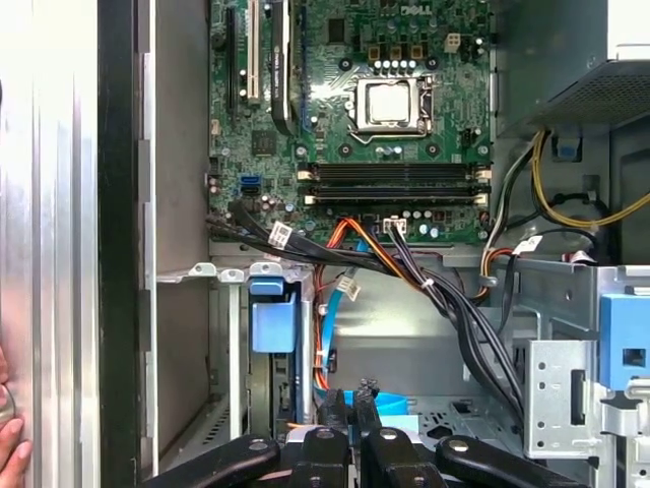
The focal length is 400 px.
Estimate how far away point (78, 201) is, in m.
0.378
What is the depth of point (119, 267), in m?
0.199
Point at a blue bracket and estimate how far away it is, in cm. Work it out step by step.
Position in the image: (624, 312)
Edge pixels: (624, 294), (624, 389)
Size in pixels = 389 − 294 = 95 px
Real size ≈ 4.7 cm
Depth = focal length × real size ÷ size in pixels = 400 × 4.7 ÷ 95 = 19.8 cm
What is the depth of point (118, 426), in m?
0.201
